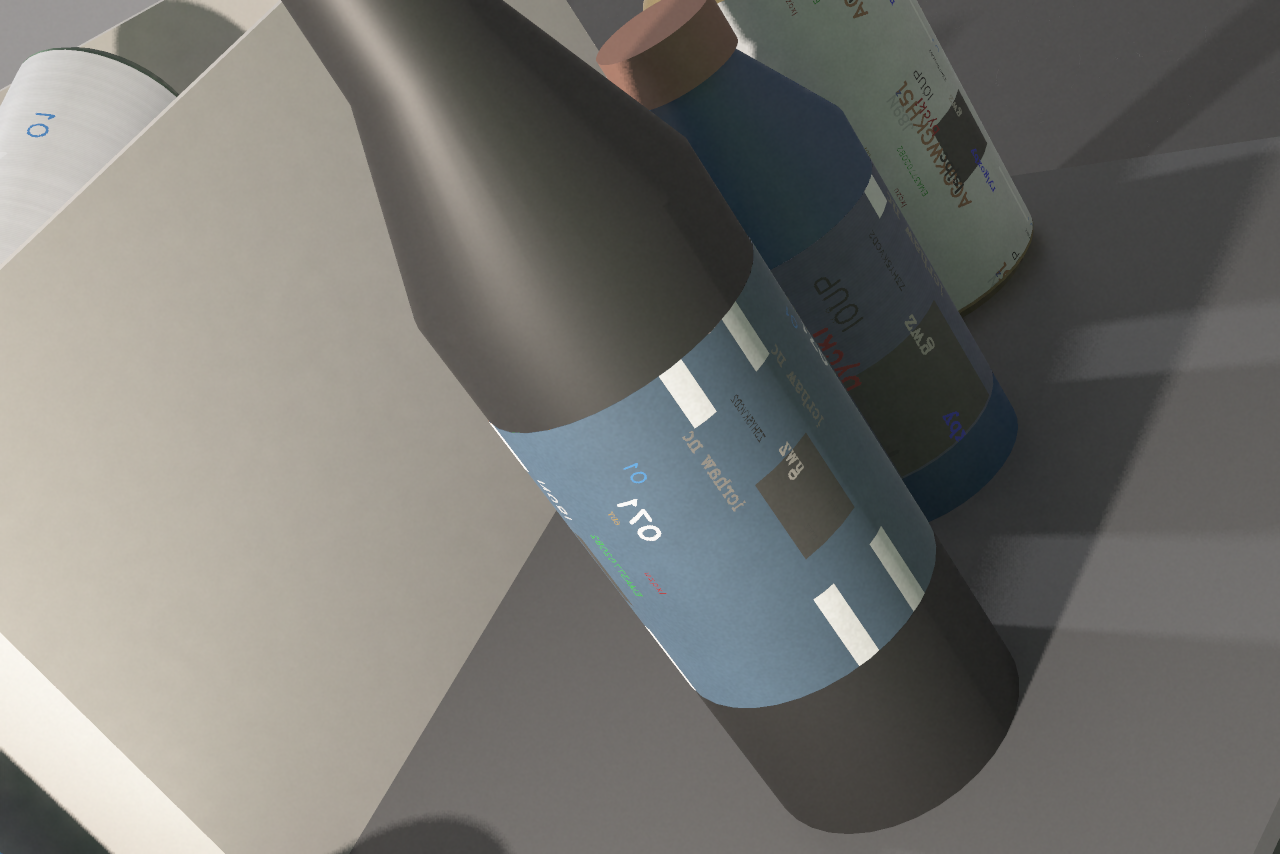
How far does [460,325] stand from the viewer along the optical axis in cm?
28.9

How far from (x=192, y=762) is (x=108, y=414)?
0.288 feet

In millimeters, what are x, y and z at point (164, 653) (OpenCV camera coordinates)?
(-117, 56, 411)

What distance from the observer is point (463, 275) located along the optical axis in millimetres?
284

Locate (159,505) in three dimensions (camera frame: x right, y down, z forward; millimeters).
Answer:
(-120, 20, 417)

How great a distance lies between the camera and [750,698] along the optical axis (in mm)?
329

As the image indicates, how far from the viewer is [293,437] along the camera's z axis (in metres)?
0.452

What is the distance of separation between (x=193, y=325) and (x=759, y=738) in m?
0.191

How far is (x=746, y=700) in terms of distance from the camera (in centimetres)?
33.0

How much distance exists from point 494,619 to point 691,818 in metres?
0.133

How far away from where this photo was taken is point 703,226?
0.958ft

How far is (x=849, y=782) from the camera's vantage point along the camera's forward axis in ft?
1.106

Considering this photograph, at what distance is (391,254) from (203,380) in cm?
8.1

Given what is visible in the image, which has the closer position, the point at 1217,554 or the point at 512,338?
the point at 512,338

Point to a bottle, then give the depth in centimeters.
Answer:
(827, 245), 38.0 centimeters

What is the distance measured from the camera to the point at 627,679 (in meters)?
0.435

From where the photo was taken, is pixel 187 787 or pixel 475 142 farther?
pixel 187 787

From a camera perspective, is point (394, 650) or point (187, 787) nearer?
point (187, 787)
